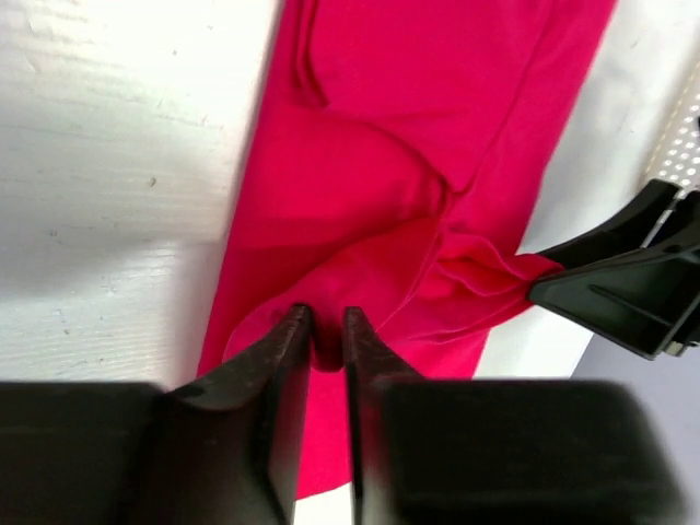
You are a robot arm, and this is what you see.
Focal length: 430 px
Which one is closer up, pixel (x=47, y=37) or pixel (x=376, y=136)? pixel (x=47, y=37)
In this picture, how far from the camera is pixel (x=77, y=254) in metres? 0.139
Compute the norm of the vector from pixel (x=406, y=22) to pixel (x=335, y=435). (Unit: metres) 0.224
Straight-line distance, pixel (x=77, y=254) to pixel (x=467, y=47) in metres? 0.182
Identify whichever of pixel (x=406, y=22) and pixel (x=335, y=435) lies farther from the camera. pixel (x=335, y=435)
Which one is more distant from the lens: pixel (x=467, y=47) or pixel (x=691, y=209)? pixel (x=691, y=209)
